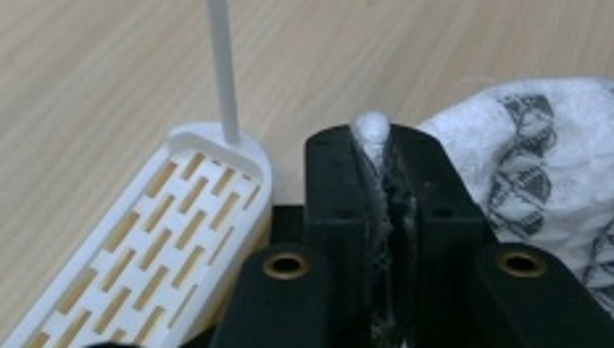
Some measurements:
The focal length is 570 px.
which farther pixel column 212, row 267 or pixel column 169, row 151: pixel column 169, row 151
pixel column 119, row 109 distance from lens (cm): 31.5
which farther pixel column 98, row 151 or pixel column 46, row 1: pixel column 46, row 1
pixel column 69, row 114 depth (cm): 31.0
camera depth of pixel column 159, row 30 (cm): 34.6
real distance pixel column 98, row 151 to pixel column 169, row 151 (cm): 4.3
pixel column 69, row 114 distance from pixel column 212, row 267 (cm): 13.1
